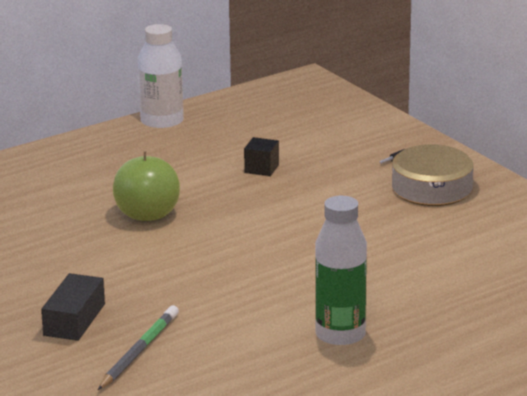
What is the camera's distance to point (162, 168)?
6.302 ft

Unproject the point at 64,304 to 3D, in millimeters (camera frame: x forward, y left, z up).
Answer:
(1738, 183, -97)

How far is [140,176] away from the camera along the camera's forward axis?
1.91 m

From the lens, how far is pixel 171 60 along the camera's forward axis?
6.956 feet

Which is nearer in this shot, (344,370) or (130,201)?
(344,370)

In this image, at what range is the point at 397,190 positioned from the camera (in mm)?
1981

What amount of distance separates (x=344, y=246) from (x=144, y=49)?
53.2 cm

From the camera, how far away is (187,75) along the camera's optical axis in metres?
2.48

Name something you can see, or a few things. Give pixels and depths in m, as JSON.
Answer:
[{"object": "block", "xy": [73, 307], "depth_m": 1.733}, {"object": "bottle", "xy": [341, 274], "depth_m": 1.690}]

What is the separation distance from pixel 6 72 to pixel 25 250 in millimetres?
481

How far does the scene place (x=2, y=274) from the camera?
6.067 ft

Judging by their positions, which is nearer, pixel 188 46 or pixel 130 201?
pixel 130 201

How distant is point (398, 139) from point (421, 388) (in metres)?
0.51

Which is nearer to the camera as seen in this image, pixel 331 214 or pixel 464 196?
pixel 331 214

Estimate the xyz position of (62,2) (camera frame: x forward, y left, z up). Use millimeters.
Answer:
(2328, 247, 240)

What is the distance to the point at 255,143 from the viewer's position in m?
2.04

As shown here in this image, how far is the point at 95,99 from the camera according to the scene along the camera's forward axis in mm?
2409

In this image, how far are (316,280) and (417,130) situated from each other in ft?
1.53
